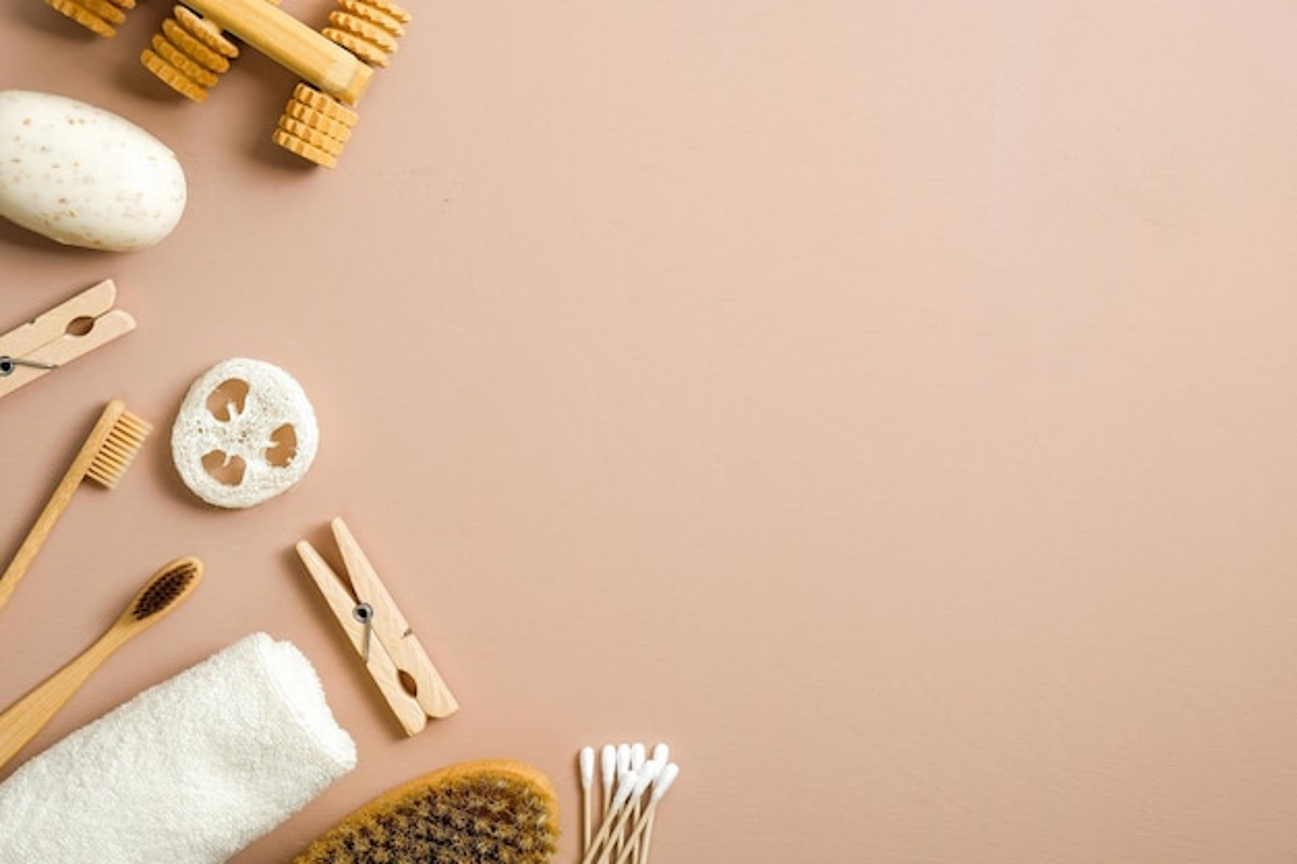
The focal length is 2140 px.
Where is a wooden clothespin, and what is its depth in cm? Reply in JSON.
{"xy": [380, 635], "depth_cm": 70.4}
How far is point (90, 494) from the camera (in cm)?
70.6
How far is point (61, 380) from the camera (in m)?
0.70
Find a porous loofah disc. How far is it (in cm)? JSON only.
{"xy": [243, 434], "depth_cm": 69.7}
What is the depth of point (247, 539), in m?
0.71
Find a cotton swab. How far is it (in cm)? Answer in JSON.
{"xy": [587, 790], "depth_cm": 71.6}
